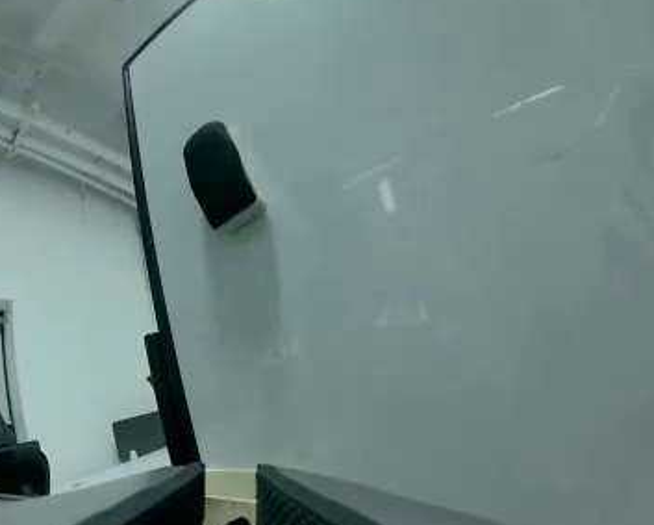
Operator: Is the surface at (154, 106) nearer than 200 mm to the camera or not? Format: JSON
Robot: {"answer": false}
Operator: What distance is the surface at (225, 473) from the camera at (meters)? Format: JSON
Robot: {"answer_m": 0.210}
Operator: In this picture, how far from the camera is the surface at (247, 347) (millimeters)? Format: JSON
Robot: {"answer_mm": 238}
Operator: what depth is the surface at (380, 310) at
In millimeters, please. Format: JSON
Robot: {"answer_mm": 214}
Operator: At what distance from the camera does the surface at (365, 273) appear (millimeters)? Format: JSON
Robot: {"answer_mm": 223}
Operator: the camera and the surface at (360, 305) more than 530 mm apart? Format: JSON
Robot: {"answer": false}
